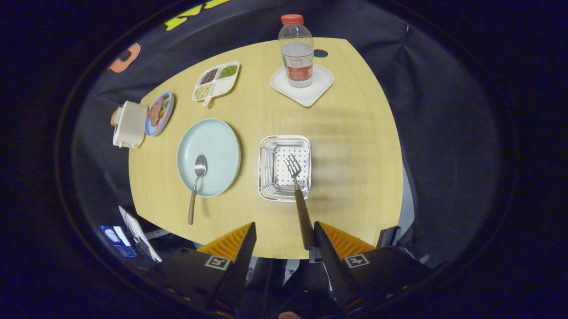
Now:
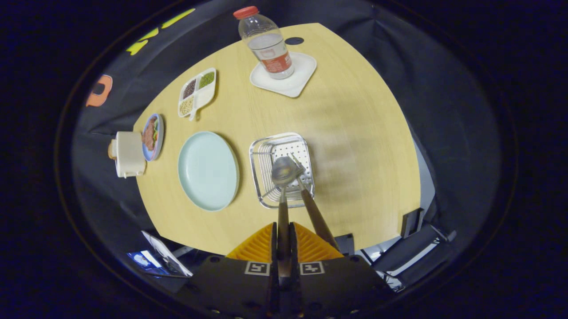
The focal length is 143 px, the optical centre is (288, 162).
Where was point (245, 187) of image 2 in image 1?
[242, 178]
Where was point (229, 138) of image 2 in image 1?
[237, 130]
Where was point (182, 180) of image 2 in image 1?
[179, 162]
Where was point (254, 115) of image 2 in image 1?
[266, 115]
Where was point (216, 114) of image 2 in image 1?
[229, 105]
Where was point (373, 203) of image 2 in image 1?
[355, 214]
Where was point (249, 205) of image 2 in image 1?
[241, 197]
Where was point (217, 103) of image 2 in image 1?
[233, 96]
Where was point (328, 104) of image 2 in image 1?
[335, 118]
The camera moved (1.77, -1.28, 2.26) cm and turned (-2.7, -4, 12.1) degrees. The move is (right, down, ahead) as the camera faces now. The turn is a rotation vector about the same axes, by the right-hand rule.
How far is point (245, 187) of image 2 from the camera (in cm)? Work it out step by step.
Same point in image 1: (242, 178)
Lens distortion: small
Without the rotation = (242, 178) rotated by (2.7, 4, -12.1) degrees = (256, 179)
Disparity in x = 256 - 245 = 11 px
Pixels from centre = 256 - 288 = -32 px
Depth = (focal length * move right - pixels from centre * move ahead) / disparity = (143 * 1.77 - (-32) * 2.26) / 11 = (253.11 - (-72.32)) / 11 = 325.43 / 11 = 29.6 cm
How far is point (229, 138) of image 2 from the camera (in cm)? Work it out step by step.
Same point in image 1: (237, 130)
Lens distortion: too large to triangulate
Estimated depth: about 30.0 cm
